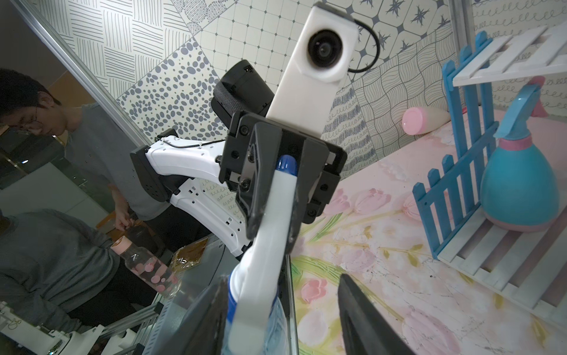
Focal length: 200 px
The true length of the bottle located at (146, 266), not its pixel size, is two hundred sixty-nine millimetres.
